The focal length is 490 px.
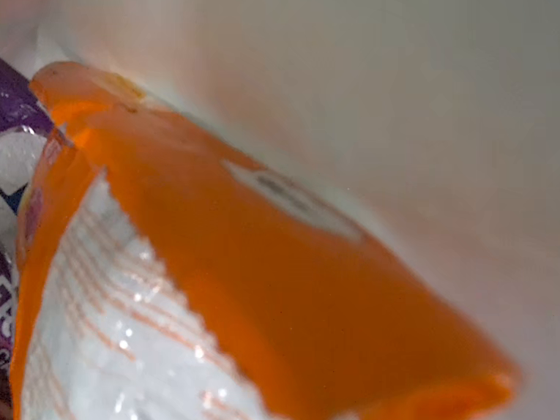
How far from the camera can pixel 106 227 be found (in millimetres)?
81

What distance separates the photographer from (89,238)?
81 mm

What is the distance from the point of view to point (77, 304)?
0.077m

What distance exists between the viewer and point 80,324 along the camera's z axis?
7.5 cm

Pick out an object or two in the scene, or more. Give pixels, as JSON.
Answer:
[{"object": "orange packet", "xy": [258, 283]}]

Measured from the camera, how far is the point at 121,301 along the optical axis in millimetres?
74
